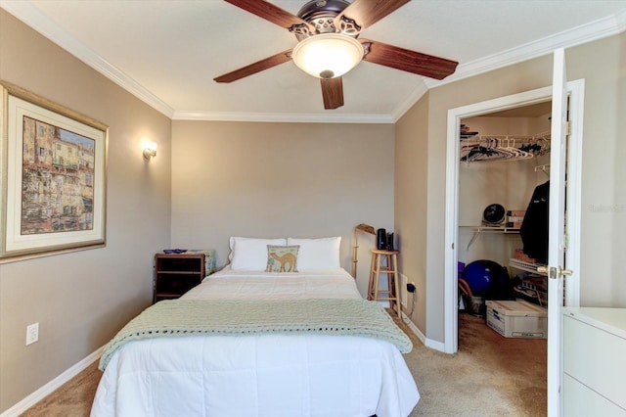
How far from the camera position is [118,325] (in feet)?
8.59

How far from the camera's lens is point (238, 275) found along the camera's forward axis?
9.34 ft

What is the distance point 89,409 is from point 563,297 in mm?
3146

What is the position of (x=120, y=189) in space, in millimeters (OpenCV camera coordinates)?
(-1791, -178, 2631)

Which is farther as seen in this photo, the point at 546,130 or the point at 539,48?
the point at 546,130

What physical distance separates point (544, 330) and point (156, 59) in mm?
4367

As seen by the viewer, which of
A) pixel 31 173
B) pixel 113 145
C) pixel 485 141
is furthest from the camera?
pixel 485 141

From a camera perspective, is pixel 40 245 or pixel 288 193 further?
pixel 288 193

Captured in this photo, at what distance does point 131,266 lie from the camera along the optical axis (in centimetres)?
280

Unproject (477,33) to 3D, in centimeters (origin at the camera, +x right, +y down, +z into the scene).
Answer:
(113, -120, 194)

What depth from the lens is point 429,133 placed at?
2658mm

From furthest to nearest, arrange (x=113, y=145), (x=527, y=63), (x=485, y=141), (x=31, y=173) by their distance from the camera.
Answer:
1. (x=485, y=141)
2. (x=113, y=145)
3. (x=527, y=63)
4. (x=31, y=173)

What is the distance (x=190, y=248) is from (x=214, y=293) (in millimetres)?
1492

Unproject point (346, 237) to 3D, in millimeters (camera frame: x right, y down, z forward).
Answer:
(434, 371, 3629)

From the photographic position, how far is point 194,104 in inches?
129

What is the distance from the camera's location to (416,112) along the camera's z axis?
2955 mm

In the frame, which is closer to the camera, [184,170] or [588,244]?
[588,244]

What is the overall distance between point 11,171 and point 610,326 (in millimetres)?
3346

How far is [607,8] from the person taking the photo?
1.70 meters

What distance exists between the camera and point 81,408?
1.78 metres

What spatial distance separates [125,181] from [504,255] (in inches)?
176

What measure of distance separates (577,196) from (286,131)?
2865 mm

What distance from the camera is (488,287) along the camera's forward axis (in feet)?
11.1
